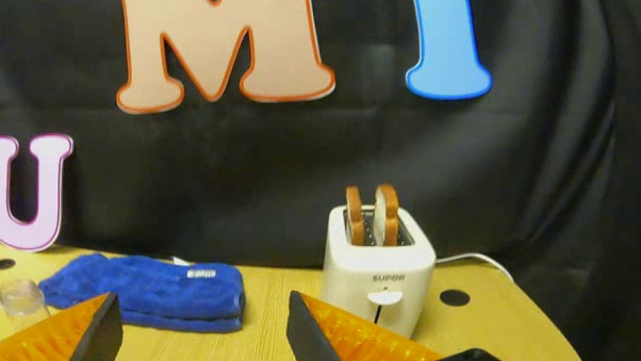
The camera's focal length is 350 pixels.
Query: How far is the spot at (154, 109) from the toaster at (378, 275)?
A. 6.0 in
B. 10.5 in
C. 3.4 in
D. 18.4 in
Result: D
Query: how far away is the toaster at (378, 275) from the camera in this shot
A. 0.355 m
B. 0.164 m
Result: A
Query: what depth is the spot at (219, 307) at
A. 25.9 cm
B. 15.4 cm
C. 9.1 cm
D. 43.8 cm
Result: D
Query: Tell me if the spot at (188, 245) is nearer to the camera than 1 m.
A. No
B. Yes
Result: B
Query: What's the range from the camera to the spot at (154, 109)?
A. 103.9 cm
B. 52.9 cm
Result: B
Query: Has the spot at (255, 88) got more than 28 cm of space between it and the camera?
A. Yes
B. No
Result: A
